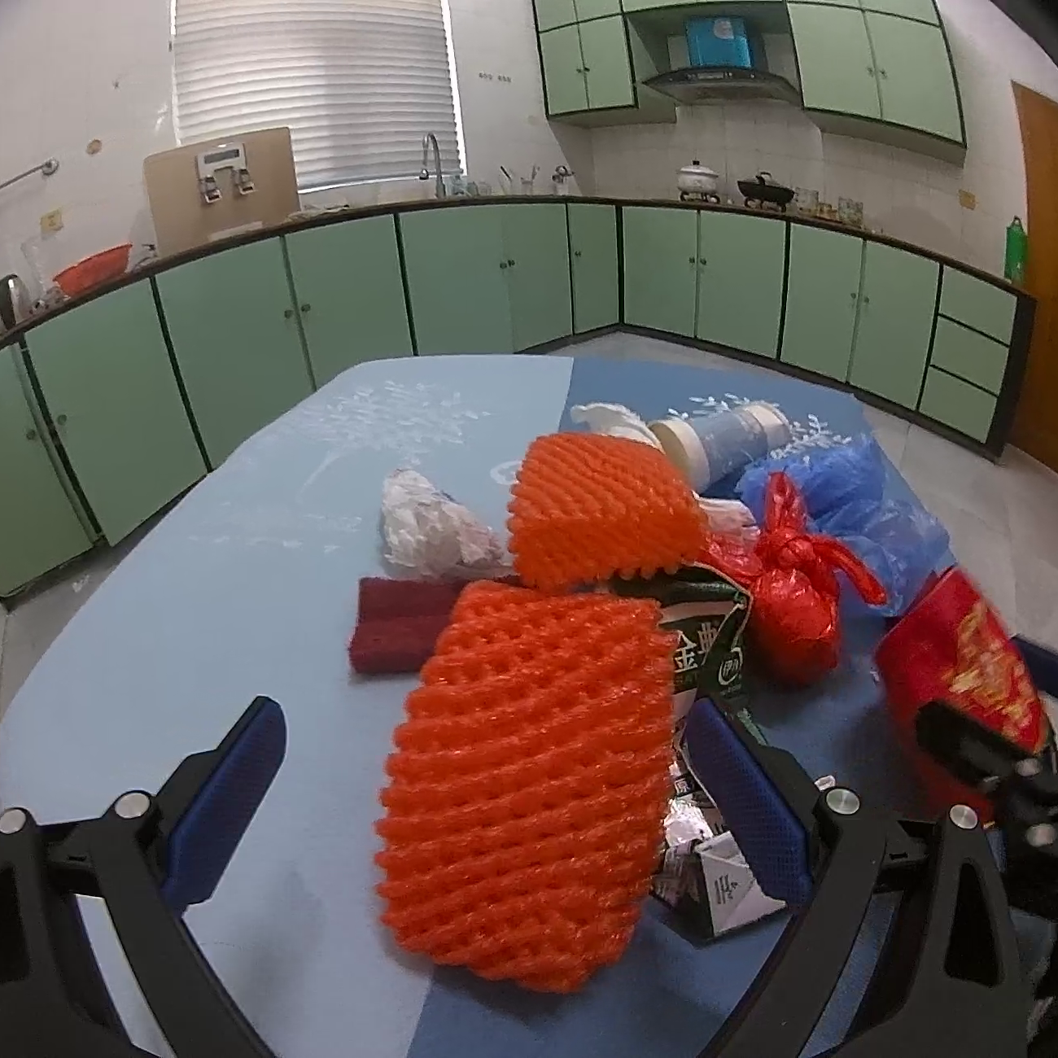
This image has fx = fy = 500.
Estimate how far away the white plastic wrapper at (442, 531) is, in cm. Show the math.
Physical span ≈ 3.9 cm
Edge pixels: (412, 573), (462, 506)
Apparent span = √((462 - 412)² + (573 - 506)²) = 84 px
Depth = focal length × physical span / apparent span = 500 × 3.9 / 84 = 23.2 cm
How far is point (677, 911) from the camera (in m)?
0.12
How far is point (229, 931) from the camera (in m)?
0.12
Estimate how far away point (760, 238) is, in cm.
164.7
